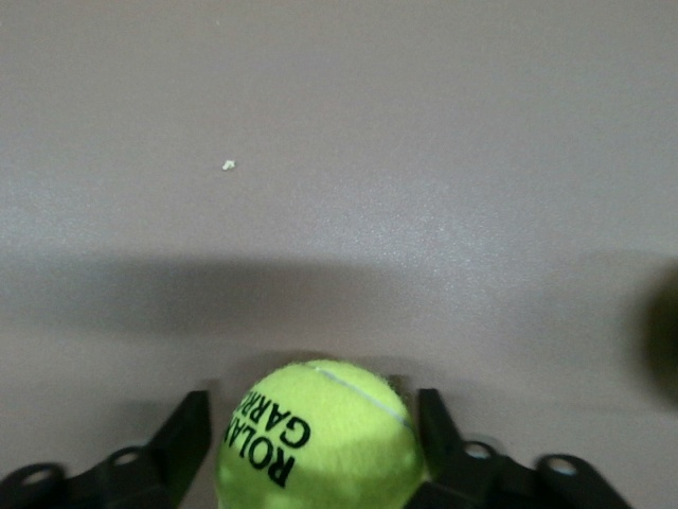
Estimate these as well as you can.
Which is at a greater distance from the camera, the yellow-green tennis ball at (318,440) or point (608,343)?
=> Point (608,343) sits farther back.
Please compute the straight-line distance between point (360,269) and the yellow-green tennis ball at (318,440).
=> 74 mm
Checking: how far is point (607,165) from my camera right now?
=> Maybe 171 mm.
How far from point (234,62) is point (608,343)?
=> Roughly 194 mm.
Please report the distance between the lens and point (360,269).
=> Roughly 167 mm from the viewpoint.
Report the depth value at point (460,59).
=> It's roughly 171 mm from the lens.
